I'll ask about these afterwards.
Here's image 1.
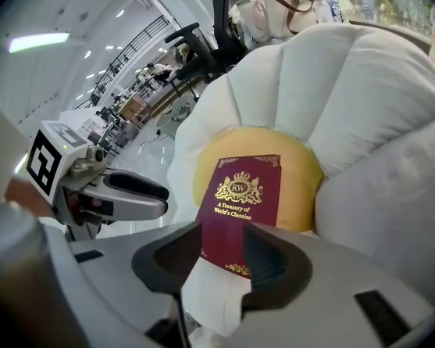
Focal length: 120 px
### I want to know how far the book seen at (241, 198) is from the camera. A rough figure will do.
8 inches.

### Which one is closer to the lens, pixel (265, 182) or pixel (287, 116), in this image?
Pixel (265, 182).

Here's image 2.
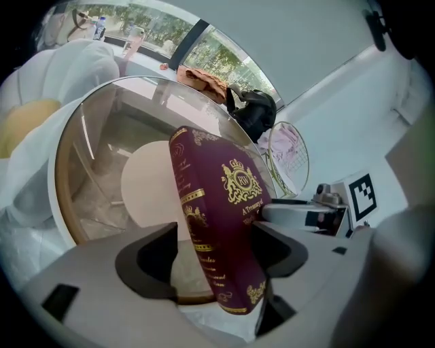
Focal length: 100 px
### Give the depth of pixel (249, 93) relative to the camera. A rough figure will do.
22 inches.

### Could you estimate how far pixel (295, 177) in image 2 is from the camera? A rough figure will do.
30 inches.

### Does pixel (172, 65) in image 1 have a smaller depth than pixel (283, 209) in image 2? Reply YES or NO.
NO.

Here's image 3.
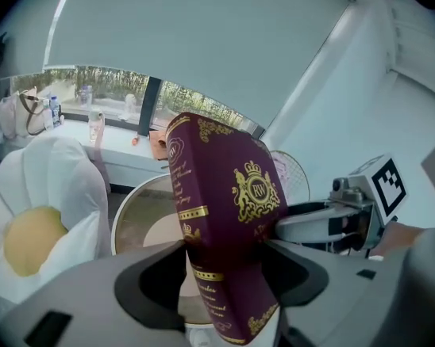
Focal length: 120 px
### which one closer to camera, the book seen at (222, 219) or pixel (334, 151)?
The book seen at (222, 219).

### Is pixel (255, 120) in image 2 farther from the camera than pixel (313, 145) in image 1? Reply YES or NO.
YES.

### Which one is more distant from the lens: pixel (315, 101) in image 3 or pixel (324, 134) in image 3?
Pixel (324, 134) in image 3.

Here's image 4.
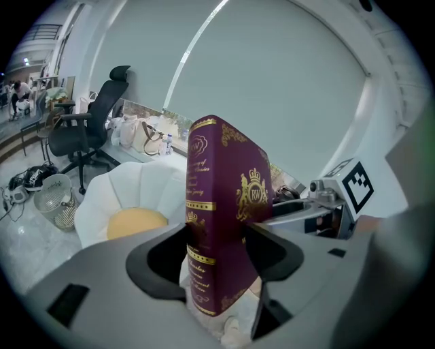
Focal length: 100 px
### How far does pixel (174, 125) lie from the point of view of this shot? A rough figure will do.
49 inches.

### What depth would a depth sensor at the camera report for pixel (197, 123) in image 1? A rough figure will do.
19 inches.

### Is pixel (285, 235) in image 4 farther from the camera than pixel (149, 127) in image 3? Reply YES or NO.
NO.

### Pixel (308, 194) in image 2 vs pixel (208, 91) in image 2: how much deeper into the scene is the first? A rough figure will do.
5 inches.

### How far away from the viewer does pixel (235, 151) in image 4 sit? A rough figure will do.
4 inches.

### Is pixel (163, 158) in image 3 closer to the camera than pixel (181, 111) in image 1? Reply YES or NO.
YES.

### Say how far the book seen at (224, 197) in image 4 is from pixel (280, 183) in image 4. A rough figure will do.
59 inches.

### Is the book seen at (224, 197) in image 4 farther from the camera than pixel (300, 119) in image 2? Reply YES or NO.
NO.

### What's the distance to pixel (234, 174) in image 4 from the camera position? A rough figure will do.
4 inches.

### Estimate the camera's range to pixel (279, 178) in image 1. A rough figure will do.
8 inches.

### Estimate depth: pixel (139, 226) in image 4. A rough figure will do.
20 inches.

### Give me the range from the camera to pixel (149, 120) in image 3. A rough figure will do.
30 inches.

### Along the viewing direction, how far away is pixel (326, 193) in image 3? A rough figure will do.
28 inches.

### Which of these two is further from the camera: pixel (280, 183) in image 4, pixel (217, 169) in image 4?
Pixel (280, 183) in image 4.

